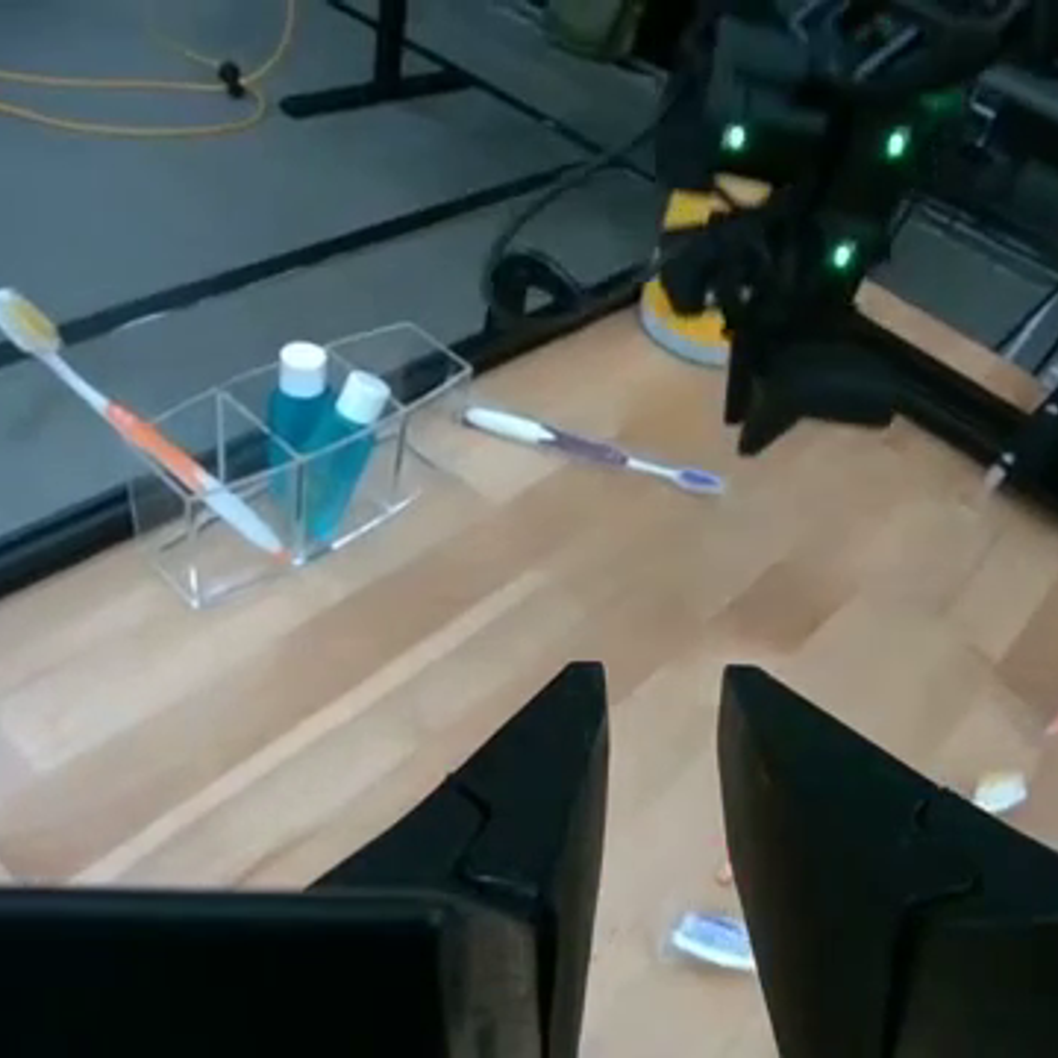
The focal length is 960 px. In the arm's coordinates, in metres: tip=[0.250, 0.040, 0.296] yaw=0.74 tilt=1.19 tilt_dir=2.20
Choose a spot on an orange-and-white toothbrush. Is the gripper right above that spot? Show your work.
Orange-and-white toothbrush: pixel (121, 421)
Going straight down, the gripper lands: below the image
Offset right in the image ≈ -0.161 m
Offset up in the image ≈ 0.285 m
Image right, in the arm's axes = (cos(yaw), sin(yaw)) = (cos(0.74), sin(0.74)) = (0.738, 0.674)
Image up, in the arm's axes = (-sin(yaw), cos(yaw)) = (-0.674, 0.738)
Move = offset right · image right + offset up · image up = -0.161 · (0.738, 0.674) + 0.285 · (-0.674, 0.738) = (-0.311, 0.102) m
New position = tip + move = (0.250, 0.040) + (-0.311, 0.102) = (-0.061, 0.142) m
Length of the move = √((-0.311)² + 0.102²) = 0.327 m
Lined up (within 0.02 m)? 0.327 ≥ 0.02, so no
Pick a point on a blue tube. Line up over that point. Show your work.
Blue tube: pixel (324, 436)
Going straight down, the gripper lands: below the image
Offset right in the image ≈ -0.077 m
Offset up in the image ≈ 0.334 m
Image right, in the arm's axes = (cos(yaw), sin(yaw)) = (cos(0.74), sin(0.74)) = (0.738, 0.674)
Image up, in the arm's axes = (-sin(yaw), cos(yaw)) = (-0.674, 0.738)
Move = offset right · image right + offset up · image up = -0.077 · (0.738, 0.674) + 0.334 · (-0.674, 0.738) = (-0.282, 0.195) m
New position = tip + move = (0.250, 0.040) + (-0.282, 0.195) = (-0.032, 0.235) m
Length of the move = √((-0.282)² + 0.195²) = 0.343 m
Lined up to begin with (within 0.02 m)? 0.343 ≥ 0.02, so no
